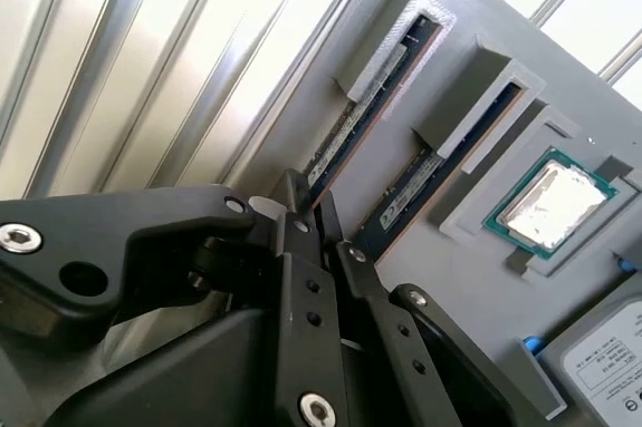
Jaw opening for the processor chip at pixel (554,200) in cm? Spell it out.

four centimetres

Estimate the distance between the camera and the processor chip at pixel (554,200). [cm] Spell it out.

seventeen centimetres

